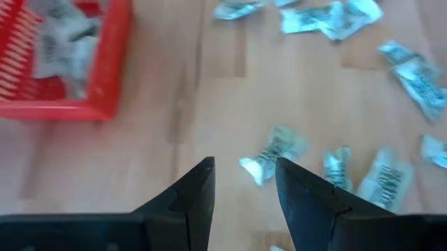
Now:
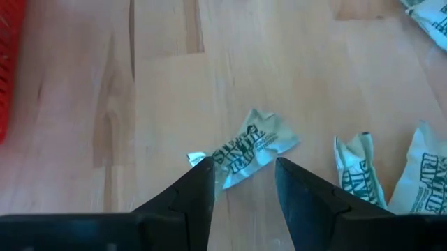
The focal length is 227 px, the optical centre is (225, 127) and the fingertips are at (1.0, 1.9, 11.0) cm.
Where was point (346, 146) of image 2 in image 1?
[331, 153]
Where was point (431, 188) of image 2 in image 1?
[384, 188]
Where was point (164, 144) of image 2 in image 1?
[215, 139]
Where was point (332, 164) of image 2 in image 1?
[320, 163]
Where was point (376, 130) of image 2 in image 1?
[355, 146]
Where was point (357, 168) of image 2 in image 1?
[336, 167]
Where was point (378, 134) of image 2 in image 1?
[355, 149]
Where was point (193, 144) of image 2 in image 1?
[236, 144]
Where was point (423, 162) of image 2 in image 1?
[381, 170]
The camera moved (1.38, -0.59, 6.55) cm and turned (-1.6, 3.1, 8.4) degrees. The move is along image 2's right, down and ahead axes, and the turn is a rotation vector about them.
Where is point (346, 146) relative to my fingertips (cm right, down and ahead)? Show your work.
Same point in image 1: (331, 153)
Lens distortion: small
With the camera's turn undone = (331, 153) rotated by (1.6, -3.1, -8.4) degrees = (318, 132)
Parallax in x = 318 − 346 = -28 px
Pixels from centre = 318 − 225 = 93 px
Depth = (focal length × move right − pixels from centre × move ahead) ÷ parallax = (227 × 1.38 − 93 × 6.55) ÷ (-28) = (313.26 − 609.15) ÷ (-28) = -295.89 ÷ (-28) = 10.6 cm
Right of the camera = (x − centre x) × depth ÷ focal length = (346 − 225) × 10.6 ÷ 227 = 5.7 cm
Down from the camera = (y − centre y) × depth ÷ focal length = (146 − 127) × 10.6 ÷ 227 = 0.9 cm
From the fingertips = (right, down, depth) − fingertips = (5.7, 0.9, 10.6) − (1.0, 1.9, 11.0) = (4.7, -1.0, -0.4) cm
If I closed now, would that point be between the fingertips? maybe
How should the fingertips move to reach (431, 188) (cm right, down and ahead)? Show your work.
Same point in image 1: (384, 188)
Lens distortion: small
With the camera's turn undone = (384, 188) rotated by (1.6, -3.1, -8.4) degrees = (372, 157)
Parallax in x = 372 − 431 = -59 px
Pixels from centre = 372 − 225 = 147 px
Depth = (focal length × move right − pixels from centre × move ahead) ÷ parallax = (227 × 1.38 − 147 × 6.55) ÷ (-59) = (313.26 − 962.85) ÷ (-59) = -649.59 ÷ (-59) = 11.0 cm
Right of the camera = (x − centre x) × depth ÷ focal length = (431 − 225) × 11.0 ÷ 227 = 10.0 cm
Down from the camera = (y − centre y) × depth ÷ focal length = (188 − 127) × 11.0 ÷ 227 = 3.0 cm
From the fingertips = (right, down, depth) − fingertips = (10.0, 3.0, 11.0) − (1.0, 1.9, 11.0) = (9.0, 1.1, 0.0) cm
If I closed now, would that point be between the fingertips? no
